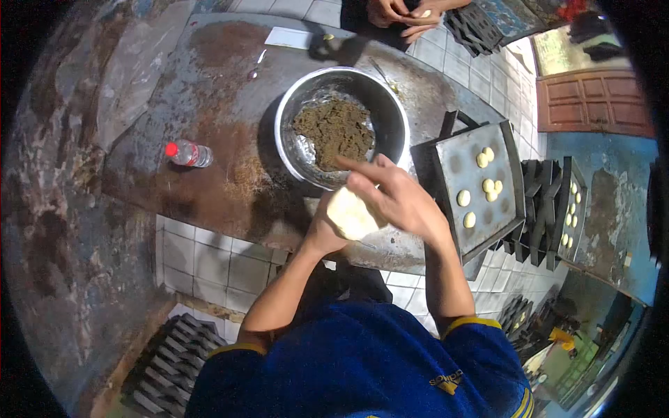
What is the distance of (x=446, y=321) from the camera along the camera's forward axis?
1.055 ft

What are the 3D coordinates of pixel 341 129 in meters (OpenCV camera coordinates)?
(0.021, -0.236, 0.591)

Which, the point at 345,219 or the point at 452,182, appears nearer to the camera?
the point at 345,219

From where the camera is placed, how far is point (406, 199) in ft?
0.890

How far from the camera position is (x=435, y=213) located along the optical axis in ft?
0.916

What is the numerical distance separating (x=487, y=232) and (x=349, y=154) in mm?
655

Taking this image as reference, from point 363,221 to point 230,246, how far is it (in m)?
1.325

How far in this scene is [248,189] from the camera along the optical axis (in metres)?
0.624

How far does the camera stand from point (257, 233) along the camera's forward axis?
2.139 ft

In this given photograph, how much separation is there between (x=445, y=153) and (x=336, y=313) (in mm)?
597

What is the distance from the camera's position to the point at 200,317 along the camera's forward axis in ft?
4.734

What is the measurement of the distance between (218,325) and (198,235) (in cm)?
83.4

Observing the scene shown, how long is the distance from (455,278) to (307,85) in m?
0.534

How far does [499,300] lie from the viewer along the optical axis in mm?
2037

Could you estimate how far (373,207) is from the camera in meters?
0.284

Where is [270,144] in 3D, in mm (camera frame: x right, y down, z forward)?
(-193, -204, 616)

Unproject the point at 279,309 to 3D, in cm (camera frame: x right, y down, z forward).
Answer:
(-9.5, 17.1, 34.5)

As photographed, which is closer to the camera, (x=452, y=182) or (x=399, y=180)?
(x=399, y=180)

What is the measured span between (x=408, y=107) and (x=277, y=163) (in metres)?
0.483

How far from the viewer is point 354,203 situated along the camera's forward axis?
0.298 meters
